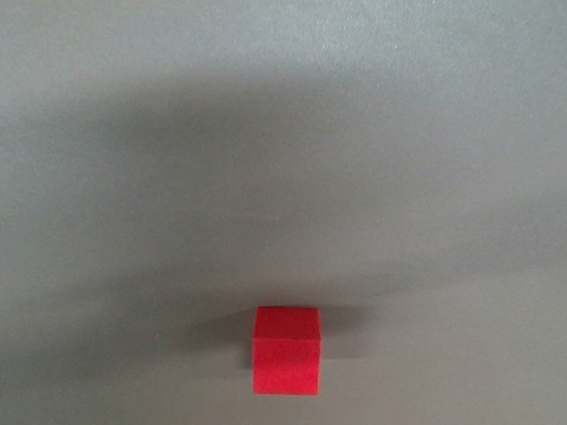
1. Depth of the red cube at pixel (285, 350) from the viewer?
roughly 24 cm
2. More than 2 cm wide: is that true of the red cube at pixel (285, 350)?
yes
